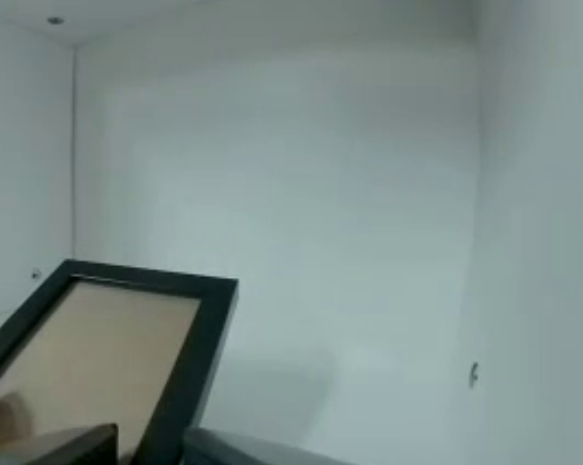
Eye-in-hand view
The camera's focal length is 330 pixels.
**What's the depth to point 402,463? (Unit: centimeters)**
~26.3 centimeters

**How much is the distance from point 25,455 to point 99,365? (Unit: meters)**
~0.055 meters

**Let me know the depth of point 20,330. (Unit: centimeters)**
~10.7 centimeters

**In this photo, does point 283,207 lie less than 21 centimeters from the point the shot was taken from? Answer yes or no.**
no

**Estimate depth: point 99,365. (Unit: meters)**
~0.107 meters

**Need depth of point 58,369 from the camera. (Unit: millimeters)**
~102 millimeters

